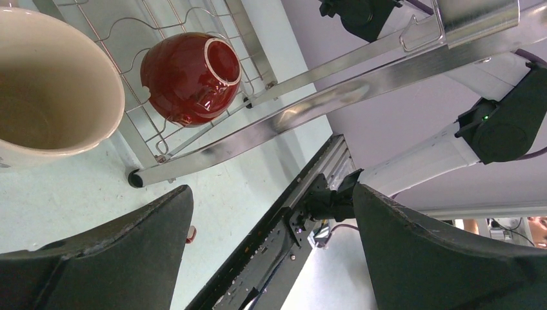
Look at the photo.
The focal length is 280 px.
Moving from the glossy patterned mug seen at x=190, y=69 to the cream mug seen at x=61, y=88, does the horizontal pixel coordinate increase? no
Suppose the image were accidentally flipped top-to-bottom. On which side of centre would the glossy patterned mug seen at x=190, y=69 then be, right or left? left
